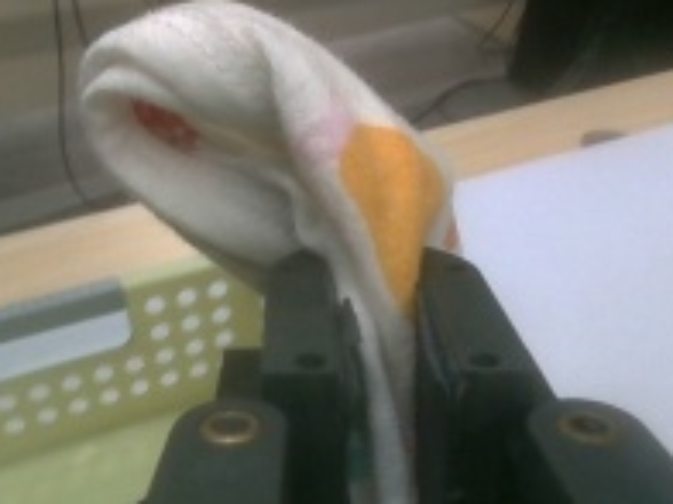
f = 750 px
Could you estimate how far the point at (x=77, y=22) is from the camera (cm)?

It's roughly 135.5 centimeters from the lens.

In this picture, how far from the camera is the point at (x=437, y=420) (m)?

Its depth is about 0.083 meters.

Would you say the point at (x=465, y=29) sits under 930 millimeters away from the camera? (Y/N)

N

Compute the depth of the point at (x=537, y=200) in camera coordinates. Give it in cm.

Close to 53.1 centimeters.

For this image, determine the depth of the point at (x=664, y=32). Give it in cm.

I'd estimate 147.2 centimeters.

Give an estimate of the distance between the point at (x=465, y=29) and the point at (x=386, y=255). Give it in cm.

About 230.7 centimeters apart.

